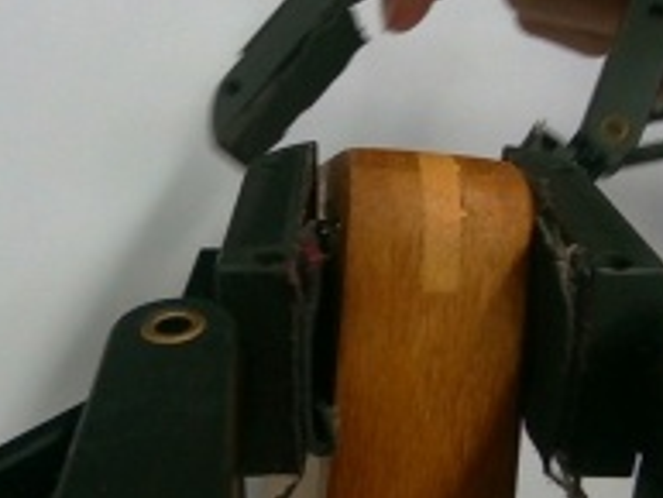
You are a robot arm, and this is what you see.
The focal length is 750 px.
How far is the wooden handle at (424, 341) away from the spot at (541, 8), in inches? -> 5.4 inches
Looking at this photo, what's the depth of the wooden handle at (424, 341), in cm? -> 8.5 centimeters
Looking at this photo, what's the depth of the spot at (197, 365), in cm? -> 6.9 centimeters
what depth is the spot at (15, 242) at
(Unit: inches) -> 12.0 inches
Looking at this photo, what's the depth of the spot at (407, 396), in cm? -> 8.6 centimeters
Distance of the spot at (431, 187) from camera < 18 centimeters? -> Yes
